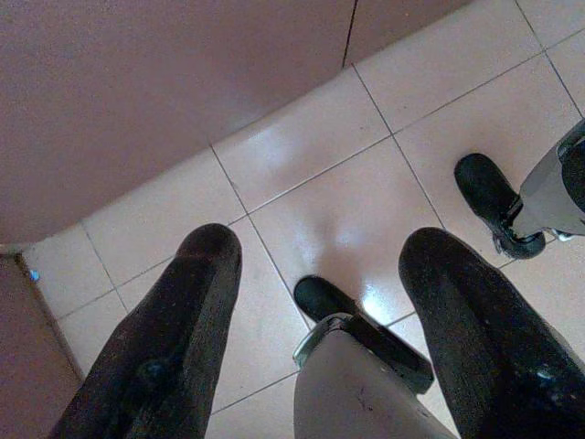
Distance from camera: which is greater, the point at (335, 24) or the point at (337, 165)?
The point at (337, 165), by depth.
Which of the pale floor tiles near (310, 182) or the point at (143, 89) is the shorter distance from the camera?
The point at (143, 89) is nearer the lens.
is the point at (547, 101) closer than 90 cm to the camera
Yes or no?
yes
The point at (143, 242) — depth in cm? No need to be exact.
Roughly 67 cm from the viewpoint.
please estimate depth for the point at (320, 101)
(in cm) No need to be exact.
I'd say 64 cm.
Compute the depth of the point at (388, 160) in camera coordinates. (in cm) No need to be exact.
Looks like 65 cm.
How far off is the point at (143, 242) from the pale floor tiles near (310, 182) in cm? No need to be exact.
Roughly 32 cm in a straight line.
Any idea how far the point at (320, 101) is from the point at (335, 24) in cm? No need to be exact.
About 19 cm, straight-line.
